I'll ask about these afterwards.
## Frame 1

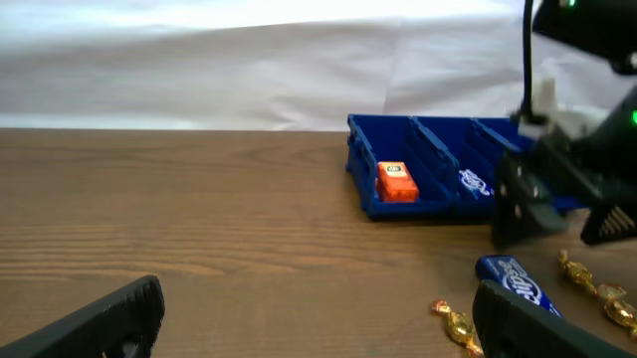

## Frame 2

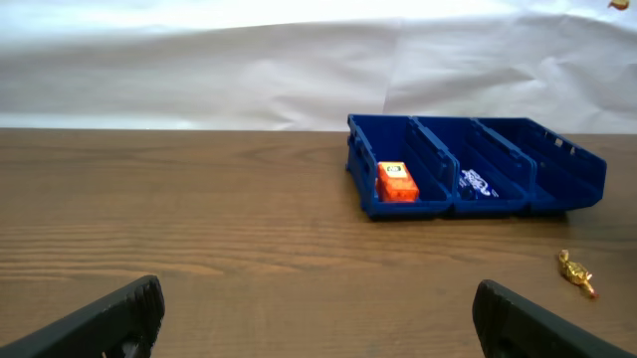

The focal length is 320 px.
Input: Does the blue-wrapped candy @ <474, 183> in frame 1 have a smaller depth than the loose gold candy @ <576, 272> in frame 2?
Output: Nope.
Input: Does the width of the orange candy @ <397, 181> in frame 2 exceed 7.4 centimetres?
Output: Nope.
